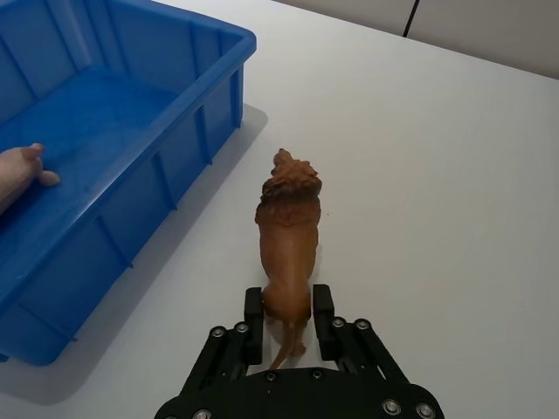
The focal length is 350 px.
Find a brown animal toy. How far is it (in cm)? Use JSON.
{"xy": [288, 211], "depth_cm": 16.7}
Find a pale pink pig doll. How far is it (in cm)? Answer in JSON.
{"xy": [20, 163], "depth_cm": 21.3}
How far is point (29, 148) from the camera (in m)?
0.220
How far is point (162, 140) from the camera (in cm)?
17.7
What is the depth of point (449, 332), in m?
0.193
